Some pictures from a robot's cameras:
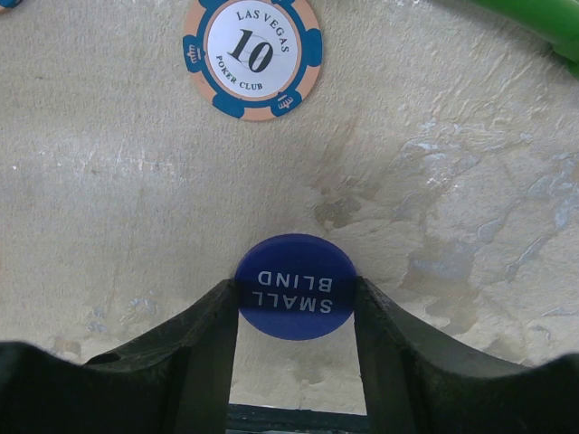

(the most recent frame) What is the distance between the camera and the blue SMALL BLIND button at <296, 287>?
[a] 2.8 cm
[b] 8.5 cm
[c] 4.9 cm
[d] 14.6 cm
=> [d] 14.6 cm
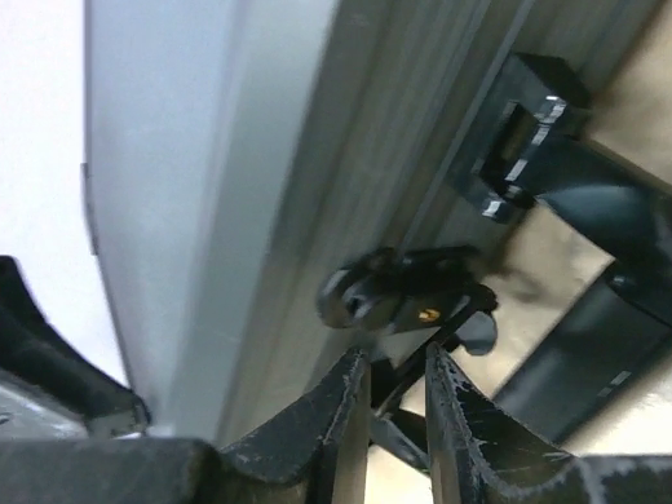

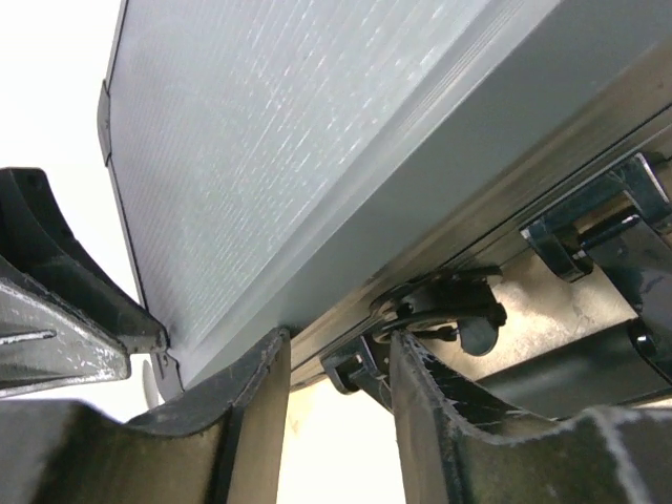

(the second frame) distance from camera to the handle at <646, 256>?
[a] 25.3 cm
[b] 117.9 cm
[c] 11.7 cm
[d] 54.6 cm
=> [c] 11.7 cm
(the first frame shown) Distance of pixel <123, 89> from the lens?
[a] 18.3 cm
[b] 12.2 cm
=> [b] 12.2 cm
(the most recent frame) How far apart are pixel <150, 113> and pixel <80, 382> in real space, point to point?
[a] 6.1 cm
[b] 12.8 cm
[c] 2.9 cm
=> [b] 12.8 cm
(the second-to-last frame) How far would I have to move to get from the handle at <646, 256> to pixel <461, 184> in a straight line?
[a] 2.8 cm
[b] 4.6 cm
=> [b] 4.6 cm
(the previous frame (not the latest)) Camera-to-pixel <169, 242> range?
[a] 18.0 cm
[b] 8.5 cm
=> [a] 18.0 cm
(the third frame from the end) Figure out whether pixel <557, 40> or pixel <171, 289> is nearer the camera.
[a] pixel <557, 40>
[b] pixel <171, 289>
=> [a] pixel <557, 40>
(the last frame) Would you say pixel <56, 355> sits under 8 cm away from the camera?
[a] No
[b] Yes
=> [a] No
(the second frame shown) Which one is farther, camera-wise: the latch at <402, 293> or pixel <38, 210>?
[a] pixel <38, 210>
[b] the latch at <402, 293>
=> [a] pixel <38, 210>
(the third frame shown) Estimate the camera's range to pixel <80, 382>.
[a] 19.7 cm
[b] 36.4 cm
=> [a] 19.7 cm
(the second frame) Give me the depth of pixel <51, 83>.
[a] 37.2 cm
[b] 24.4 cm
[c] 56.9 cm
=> [c] 56.9 cm
